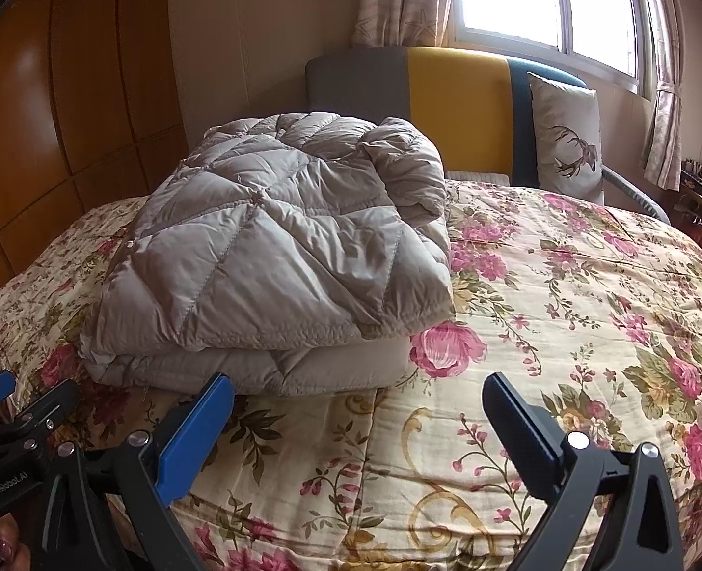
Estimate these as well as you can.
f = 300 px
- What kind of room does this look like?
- A bedroom.
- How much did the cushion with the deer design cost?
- The photo doesn't show its price.
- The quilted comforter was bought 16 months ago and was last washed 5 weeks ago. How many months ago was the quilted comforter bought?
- 16 months ago.
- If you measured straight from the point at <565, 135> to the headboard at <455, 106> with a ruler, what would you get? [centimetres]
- 41.8 centimetres
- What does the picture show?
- A folded, light grey quilted comforter lies on a bed with a floral cover, with gripper jaws in the foreground and a window behind.
